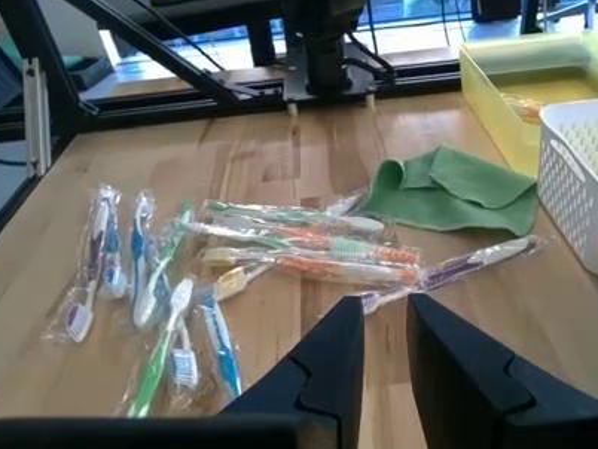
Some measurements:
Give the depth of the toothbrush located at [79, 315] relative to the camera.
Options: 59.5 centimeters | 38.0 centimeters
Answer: 38.0 centimeters
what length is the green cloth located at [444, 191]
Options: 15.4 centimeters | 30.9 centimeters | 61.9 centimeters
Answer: 15.4 centimeters
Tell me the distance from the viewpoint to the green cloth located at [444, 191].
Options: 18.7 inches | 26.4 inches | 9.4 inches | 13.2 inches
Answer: 18.7 inches
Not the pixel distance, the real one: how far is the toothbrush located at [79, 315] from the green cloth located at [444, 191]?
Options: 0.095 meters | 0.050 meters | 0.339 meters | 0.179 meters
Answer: 0.339 meters
